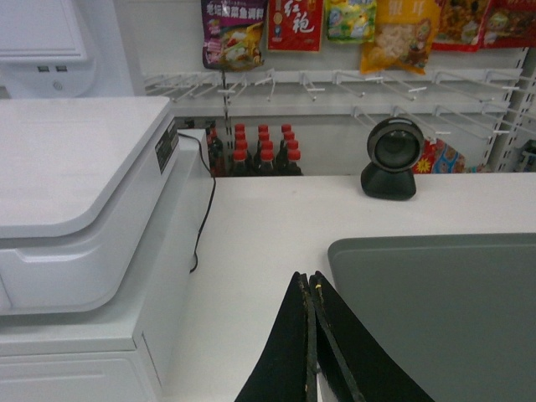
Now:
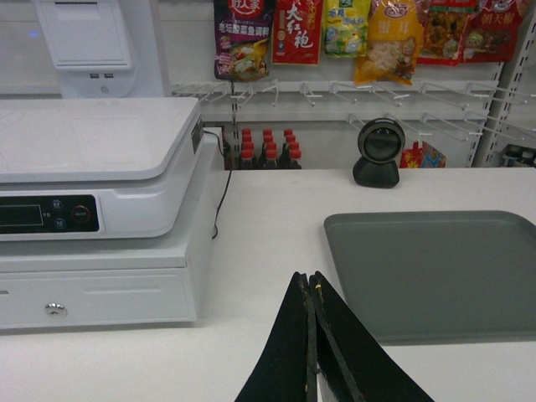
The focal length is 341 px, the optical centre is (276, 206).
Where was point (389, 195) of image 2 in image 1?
[404, 210]
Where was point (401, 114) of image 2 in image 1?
[412, 107]
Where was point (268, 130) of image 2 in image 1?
[264, 125]
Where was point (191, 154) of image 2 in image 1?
[156, 173]
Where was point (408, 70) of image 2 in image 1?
[421, 58]
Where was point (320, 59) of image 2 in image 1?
[322, 45]
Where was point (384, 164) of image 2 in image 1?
[399, 173]
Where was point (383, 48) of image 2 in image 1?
[394, 32]
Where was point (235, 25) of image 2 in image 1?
[225, 6]
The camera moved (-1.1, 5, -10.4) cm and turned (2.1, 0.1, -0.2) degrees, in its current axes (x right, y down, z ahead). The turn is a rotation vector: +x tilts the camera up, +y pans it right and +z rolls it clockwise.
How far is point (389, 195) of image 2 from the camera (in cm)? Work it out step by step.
In image 1: (404, 210)
Lens distortion: small
Corrected for the turn = (404, 210) rotated by (-2.1, -0.1, 0.2) degrees = (403, 223)
Parallax in y = 223 - 195 = 28 px
Pixels from centre = 223 - 206 = 17 px
Depth = (focal length × move down - pixels from centre × move ahead) / parallax = (341 × 5 - 17 × (-10.4)) / 28 = (1705 - (-176.8)) / 28 = 1881.8 / 28 = 67.2 cm
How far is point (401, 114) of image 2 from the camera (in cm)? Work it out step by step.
In image 1: (412, 107)
Lens distortion: small
Corrected for the turn = (412, 107) rotated by (-2.1, -0.1, 0.2) degrees = (410, 121)
Parallax in x = 410 - 401 = 9 px, too small to triangulate
Estimated depth ≈ 117.1 cm
